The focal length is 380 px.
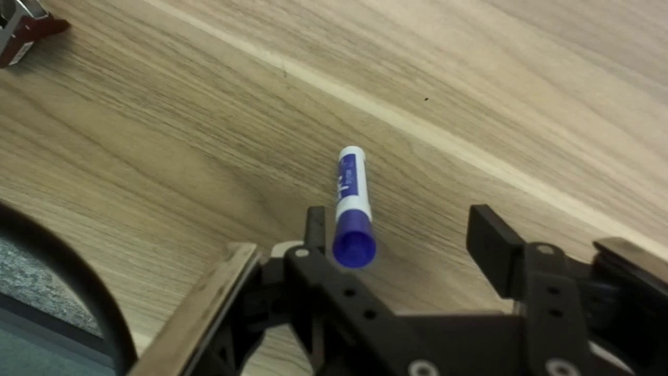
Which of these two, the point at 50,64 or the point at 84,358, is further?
the point at 84,358

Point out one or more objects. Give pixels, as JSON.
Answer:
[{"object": "marker", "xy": [353, 209]}]

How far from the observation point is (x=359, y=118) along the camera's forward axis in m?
0.24

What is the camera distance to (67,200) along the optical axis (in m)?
0.29

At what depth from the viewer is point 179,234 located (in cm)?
29.7

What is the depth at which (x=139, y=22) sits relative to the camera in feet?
0.79

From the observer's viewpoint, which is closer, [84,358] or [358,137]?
[358,137]

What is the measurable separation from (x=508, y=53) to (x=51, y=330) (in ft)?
5.18

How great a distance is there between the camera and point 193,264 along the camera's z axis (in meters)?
0.31

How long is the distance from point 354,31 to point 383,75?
1.21 inches

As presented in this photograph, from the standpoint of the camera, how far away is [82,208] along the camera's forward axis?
297 mm

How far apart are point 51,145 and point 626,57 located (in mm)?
374

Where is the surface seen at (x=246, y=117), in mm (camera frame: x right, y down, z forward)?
(-58, -47, 249)

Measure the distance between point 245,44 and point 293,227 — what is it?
126mm

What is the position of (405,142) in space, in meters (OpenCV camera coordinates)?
(0.044, -0.030, 0.241)

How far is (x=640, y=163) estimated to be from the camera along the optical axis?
233 millimetres

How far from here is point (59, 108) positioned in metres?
0.27

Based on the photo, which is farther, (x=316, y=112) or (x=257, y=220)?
(x=257, y=220)
